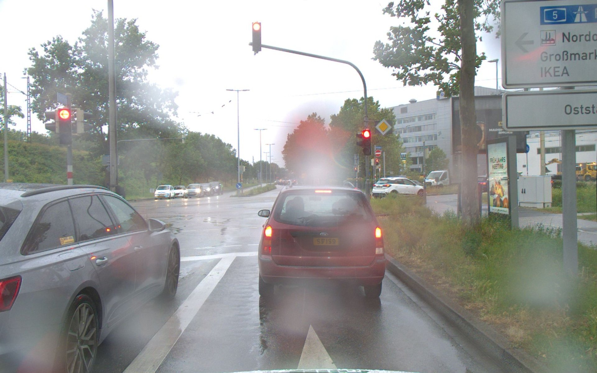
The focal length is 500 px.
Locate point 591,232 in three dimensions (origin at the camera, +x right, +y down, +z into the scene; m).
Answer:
(7.35, 1.18, 12.81)

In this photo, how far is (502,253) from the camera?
8641mm

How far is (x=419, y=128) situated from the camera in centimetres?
725

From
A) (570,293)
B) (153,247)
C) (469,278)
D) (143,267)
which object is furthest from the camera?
(469,278)

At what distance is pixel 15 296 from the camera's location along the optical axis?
3.00 meters

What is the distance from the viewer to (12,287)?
2.93 metres

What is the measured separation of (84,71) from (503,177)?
65.9 m

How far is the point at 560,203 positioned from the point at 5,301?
924 inches

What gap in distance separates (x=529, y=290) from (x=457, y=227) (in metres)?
4.73

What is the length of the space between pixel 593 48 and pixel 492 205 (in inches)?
93.3

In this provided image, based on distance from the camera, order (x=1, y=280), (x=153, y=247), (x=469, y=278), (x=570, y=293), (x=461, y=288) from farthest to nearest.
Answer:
(x=469, y=278)
(x=461, y=288)
(x=570, y=293)
(x=153, y=247)
(x=1, y=280)

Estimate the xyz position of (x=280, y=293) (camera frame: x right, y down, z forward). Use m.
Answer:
(-0.27, 1.25, 5.99)

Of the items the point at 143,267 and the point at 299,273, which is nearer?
the point at 143,267

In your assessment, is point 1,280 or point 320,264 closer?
point 1,280

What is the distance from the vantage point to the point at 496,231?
10.2 metres

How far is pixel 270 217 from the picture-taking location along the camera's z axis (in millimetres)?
6075

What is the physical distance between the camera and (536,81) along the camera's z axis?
22.1 ft

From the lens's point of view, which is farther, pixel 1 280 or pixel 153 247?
pixel 153 247

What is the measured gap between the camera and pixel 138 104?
67661 mm

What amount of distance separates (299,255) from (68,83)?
61767 millimetres

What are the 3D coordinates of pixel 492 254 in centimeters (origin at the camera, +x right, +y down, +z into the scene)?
(314, 112, 833)

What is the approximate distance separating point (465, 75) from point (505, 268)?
2609 millimetres

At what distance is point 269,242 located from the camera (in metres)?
6.19
